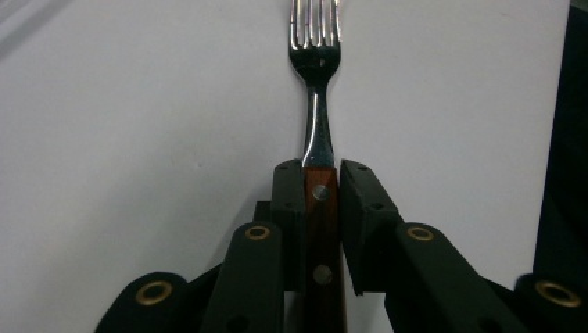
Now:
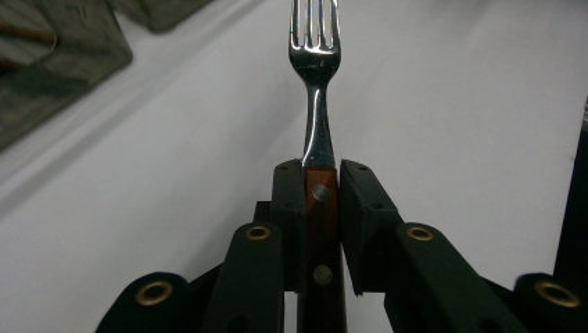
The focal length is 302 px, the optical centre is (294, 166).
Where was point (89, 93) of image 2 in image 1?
out of view
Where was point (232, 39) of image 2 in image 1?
out of view
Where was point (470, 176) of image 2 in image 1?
[468, 16]
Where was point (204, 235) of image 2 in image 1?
[188, 96]
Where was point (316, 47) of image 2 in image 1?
moved
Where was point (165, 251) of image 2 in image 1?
[147, 116]
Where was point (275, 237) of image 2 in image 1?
on the gripper
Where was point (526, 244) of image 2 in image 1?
[531, 71]
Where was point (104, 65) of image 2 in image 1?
out of view
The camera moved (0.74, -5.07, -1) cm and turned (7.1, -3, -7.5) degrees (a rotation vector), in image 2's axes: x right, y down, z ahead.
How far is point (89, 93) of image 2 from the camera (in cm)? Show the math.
Match in image 1: out of view, so can't triangulate
Depth: about 17.9 cm
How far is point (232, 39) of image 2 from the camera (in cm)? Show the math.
Match in image 1: out of view, so can't triangulate
Depth: about 21.0 cm
